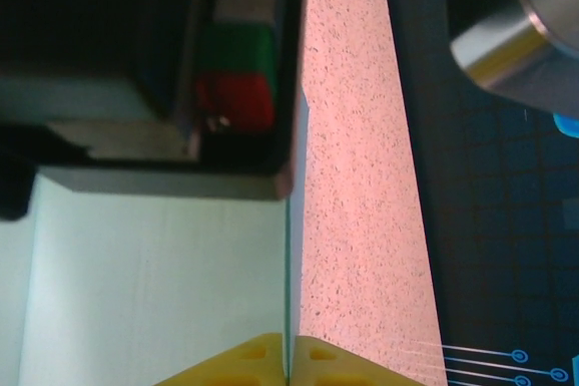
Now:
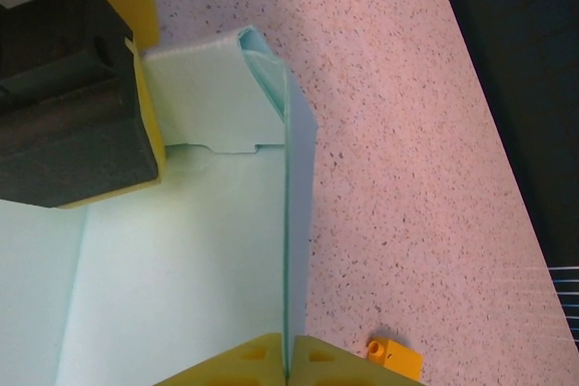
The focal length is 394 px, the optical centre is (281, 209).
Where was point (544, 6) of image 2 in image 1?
[476, 119]
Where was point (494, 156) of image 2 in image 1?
[416, 238]
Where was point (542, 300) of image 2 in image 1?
[434, 376]
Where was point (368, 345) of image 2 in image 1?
out of view
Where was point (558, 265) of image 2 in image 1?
[450, 344]
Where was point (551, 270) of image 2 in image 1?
[444, 347]
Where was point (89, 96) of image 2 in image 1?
moved
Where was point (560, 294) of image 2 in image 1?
[447, 370]
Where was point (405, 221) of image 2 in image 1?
[338, 292]
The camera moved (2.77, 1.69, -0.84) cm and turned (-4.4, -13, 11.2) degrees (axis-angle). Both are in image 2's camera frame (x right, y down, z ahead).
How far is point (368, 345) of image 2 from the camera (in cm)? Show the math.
Match in image 1: out of view, so can't triangulate
Estimated depth ≈ 26.1 cm
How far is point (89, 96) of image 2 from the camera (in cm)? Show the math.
Match in image 1: it moved, so can't triangulate
Estimated depth ≈ 8.3 cm
